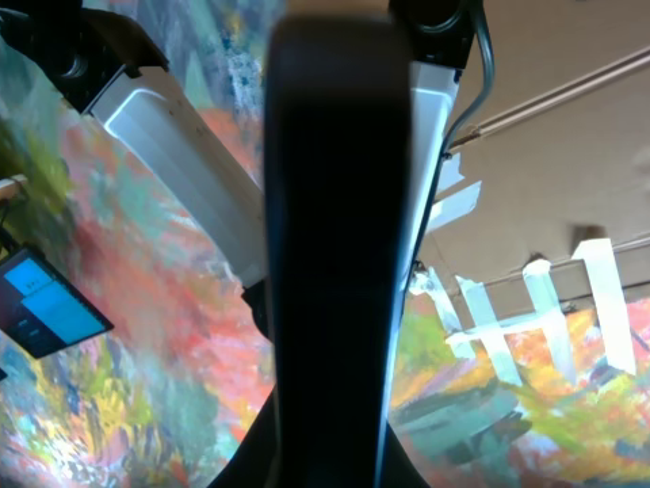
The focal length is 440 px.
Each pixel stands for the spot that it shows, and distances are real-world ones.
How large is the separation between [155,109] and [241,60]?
0.660m

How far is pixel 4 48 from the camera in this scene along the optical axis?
1.152 m

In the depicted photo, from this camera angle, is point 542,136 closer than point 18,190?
Yes

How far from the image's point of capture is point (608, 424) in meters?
0.991

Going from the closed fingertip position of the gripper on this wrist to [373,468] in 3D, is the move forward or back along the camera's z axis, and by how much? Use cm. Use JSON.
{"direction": "back", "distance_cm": 3.5}

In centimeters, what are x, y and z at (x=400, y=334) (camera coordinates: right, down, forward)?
(18.8, 22.5, 109.8)

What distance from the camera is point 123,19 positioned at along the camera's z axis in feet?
1.192

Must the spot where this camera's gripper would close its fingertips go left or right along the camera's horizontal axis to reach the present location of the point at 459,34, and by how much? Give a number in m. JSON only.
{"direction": "right", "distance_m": 0.086}

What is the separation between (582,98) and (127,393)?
183.2 centimetres

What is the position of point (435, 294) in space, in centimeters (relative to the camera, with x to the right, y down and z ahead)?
(25.3, 11.6, 100.5)

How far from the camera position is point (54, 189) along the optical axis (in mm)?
1358

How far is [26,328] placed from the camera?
1.496m

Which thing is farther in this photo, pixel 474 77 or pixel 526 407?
pixel 526 407

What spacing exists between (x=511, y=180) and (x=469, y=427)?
69.3 centimetres

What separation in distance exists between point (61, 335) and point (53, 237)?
1.081ft

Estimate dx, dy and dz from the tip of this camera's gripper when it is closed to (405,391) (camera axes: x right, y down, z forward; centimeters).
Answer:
(21.8, 36.2, 108.7)

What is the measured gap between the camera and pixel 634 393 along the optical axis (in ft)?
3.047

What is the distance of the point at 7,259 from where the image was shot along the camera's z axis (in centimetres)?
133.9

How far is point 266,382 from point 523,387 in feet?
2.514

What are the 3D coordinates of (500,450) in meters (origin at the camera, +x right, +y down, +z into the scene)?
(0.466, 0.548, 1.156)

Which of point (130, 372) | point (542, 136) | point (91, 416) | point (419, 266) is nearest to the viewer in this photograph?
point (542, 136)

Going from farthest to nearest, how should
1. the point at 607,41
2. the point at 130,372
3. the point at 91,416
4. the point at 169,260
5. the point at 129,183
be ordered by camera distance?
the point at 91,416, the point at 130,372, the point at 169,260, the point at 129,183, the point at 607,41

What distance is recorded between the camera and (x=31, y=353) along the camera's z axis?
156.7 centimetres

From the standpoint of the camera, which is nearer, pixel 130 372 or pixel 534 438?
pixel 534 438

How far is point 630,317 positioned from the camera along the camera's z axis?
855 mm

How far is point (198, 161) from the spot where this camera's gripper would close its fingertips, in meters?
0.301

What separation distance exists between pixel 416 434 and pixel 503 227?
2.275 ft
